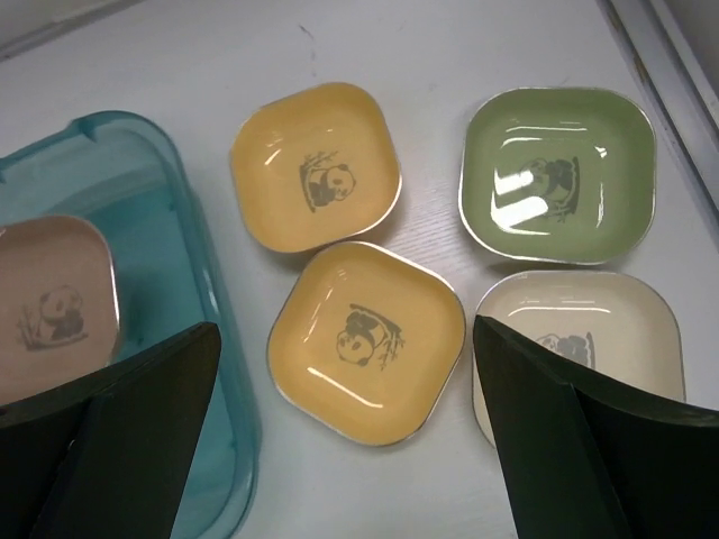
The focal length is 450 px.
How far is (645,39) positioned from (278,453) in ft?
1.595

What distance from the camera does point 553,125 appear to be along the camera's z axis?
14.77 inches

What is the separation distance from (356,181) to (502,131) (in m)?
0.134

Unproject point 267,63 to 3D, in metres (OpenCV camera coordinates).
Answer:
(-0.096, -0.213, 0.449)

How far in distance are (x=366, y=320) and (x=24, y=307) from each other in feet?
0.948

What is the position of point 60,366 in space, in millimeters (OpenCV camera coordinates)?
(-244, 76, 354)

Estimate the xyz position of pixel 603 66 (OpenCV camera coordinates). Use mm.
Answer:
(212, -181, 385)

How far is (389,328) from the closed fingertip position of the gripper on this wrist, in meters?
0.232

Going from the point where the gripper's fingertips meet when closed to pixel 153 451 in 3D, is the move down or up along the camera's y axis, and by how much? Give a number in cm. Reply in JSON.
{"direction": "down", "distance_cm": 2.2}

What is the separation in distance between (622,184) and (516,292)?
0.124 m

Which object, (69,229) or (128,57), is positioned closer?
(69,229)

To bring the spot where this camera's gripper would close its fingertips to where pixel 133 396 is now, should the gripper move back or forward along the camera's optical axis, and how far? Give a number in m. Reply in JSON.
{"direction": "back", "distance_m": 0.056}

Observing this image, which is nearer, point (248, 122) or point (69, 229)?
point (69, 229)

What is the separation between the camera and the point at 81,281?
358 mm

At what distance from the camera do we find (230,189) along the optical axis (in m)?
0.432

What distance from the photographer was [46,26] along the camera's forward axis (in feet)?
1.704

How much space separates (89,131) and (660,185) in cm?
48.1

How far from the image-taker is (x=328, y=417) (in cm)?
34.8

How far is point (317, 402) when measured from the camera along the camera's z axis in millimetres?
358

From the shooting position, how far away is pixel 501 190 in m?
0.380

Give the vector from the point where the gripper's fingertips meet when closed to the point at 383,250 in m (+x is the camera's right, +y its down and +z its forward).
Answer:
(0.023, -0.037, 0.207)

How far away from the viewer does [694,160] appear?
14.40 inches

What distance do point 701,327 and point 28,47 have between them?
74.4 centimetres

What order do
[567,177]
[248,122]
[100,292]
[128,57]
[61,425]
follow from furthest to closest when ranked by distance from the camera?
[128,57] > [248,122] > [567,177] > [100,292] > [61,425]

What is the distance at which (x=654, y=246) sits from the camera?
35.3cm

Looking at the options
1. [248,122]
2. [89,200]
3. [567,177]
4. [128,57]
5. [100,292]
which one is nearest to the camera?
[100,292]

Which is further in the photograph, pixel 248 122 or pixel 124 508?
pixel 248 122
